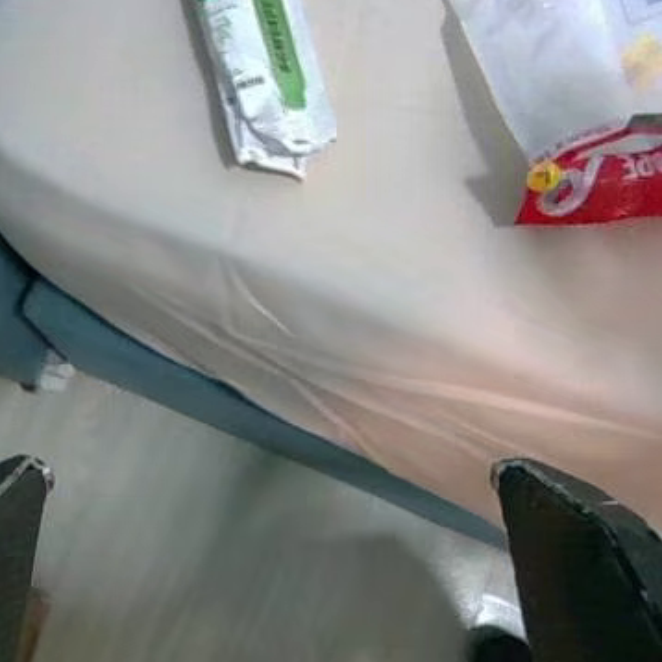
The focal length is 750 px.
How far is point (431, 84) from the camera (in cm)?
36.1
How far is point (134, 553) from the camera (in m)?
0.720
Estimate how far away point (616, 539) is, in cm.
8.2
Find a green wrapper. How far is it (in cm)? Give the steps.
Location: (256, 49)
Edges: (209, 82), (314, 51)
Apparent span = √((314 − 209)² + (82 − 51)²) = 109 px
Real span ≈ 5.3 cm
Depth = focal length × real span / apparent span = 750 × 5.3 / 109 = 36.5 cm
